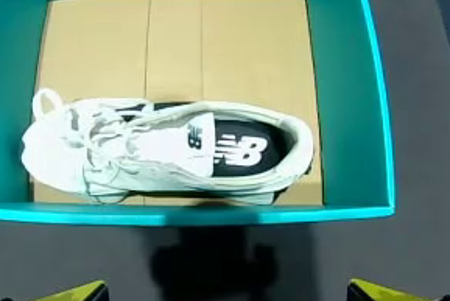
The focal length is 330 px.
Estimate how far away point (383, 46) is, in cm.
43.1
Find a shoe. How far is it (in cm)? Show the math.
Position in the image: (98, 148)
Opposite edges: (164, 194), (170, 105)
Size in pixels = √((170 - 164)² + (194 - 105)²) = 89 px
Real size ≈ 7.4 cm
Distance = focal length · real size / size in pixels = 330 · 7.4 / 89 = 27.4 cm
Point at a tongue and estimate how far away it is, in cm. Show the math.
Position in the image: (184, 145)
Opposite edges: (134, 144), (214, 144)
Size in pixels = 214 - 134 = 80 px
Real size ≈ 6.7 cm
Distance = focal length · real size / size in pixels = 330 · 6.7 / 80 = 27.6 cm
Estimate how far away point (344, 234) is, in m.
0.392
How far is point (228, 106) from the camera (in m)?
0.289
